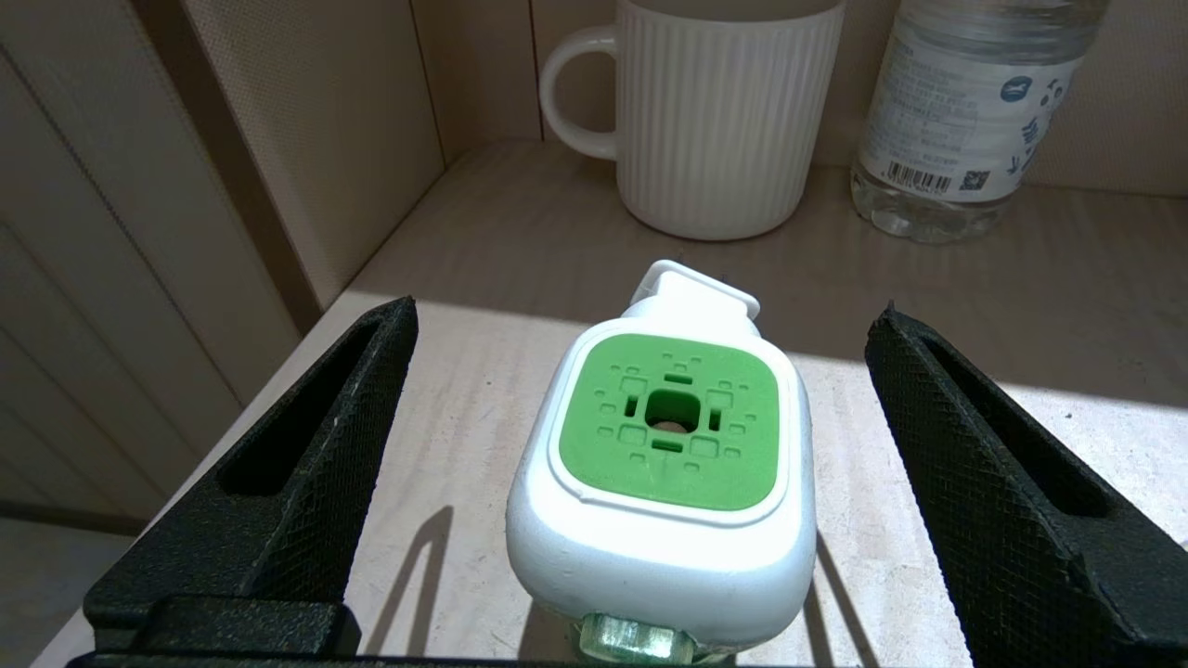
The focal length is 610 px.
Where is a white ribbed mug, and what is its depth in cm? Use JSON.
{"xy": [724, 68], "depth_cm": 21.6}
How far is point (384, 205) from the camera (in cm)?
27.4
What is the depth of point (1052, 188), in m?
0.302
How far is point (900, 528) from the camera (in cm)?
17.1
